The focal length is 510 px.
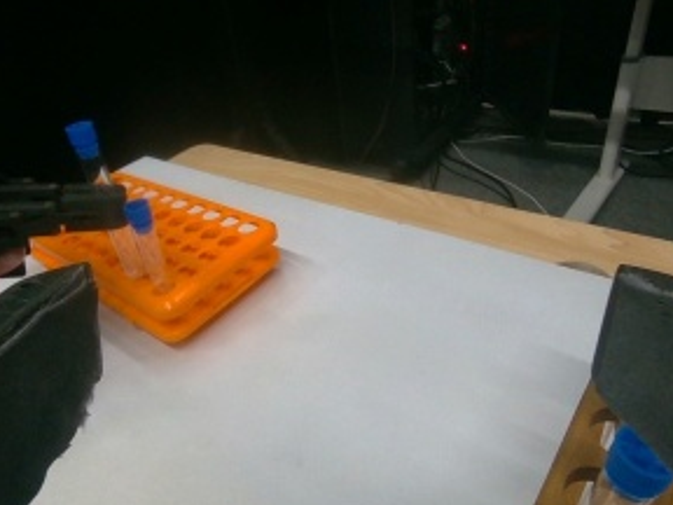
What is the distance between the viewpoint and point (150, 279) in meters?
0.348

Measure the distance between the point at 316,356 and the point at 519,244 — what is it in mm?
225

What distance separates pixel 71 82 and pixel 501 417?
121.0cm

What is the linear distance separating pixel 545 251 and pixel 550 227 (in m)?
0.037

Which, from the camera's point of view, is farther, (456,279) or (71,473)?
(456,279)

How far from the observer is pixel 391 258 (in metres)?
0.436

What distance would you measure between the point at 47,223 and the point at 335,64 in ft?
4.561

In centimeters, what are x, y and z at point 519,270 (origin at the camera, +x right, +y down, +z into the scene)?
(14.1, 1.4, 40.6)

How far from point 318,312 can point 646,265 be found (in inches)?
10.45

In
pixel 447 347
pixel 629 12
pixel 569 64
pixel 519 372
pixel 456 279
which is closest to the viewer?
pixel 519 372

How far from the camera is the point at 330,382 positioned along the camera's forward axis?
33.4cm

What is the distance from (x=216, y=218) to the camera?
427 millimetres

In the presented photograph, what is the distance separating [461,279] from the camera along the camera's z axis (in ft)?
1.326

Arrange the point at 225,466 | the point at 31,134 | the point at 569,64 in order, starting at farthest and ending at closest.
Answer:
the point at 569,64, the point at 31,134, the point at 225,466

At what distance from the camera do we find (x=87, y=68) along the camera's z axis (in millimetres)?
1173

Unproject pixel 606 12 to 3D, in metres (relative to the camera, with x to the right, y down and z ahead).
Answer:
(0.904, -0.807, 1.785)

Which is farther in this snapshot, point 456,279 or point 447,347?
point 456,279

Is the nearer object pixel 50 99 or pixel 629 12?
pixel 50 99

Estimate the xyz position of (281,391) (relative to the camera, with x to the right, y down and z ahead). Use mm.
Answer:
(-36, 91, 330)

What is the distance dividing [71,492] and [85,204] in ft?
0.566

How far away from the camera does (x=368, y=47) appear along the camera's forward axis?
4.917 ft

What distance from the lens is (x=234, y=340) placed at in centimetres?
37.3

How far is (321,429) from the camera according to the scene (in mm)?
304
